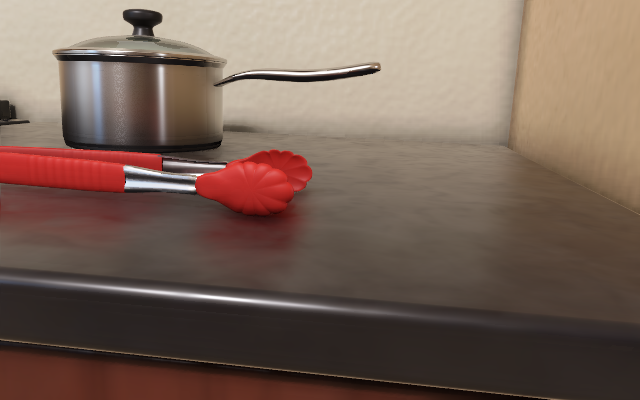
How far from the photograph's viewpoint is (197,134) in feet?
1.79

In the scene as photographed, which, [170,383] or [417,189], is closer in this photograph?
[170,383]

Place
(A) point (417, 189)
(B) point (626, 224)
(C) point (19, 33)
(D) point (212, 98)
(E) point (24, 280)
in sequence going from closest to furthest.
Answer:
(E) point (24, 280)
(B) point (626, 224)
(A) point (417, 189)
(D) point (212, 98)
(C) point (19, 33)

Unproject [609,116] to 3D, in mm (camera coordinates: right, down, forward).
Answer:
(228, -66, 416)

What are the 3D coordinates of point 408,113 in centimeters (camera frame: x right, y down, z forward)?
(12.9, -12.6, 76.7)

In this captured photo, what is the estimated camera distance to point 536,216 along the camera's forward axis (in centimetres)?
31.8

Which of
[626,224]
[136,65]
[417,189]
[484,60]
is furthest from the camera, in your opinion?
[484,60]

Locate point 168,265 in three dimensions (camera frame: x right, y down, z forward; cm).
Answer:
(-6.0, 2.6, 20.8)

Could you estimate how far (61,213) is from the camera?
28.1 cm

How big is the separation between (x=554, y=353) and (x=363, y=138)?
2.036ft

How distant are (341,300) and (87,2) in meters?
0.79

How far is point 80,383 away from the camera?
0.22m

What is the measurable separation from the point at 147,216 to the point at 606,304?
217mm

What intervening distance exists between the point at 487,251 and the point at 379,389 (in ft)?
0.28

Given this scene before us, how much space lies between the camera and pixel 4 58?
83.3 centimetres

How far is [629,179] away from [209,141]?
391 mm

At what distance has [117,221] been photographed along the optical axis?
0.27 meters

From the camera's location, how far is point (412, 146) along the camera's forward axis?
2.271 feet

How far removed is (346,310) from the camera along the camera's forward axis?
0.18 m

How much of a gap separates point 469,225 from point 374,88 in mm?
508

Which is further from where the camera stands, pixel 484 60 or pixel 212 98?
pixel 484 60

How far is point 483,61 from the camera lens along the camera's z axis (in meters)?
0.74

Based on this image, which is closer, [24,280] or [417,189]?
[24,280]
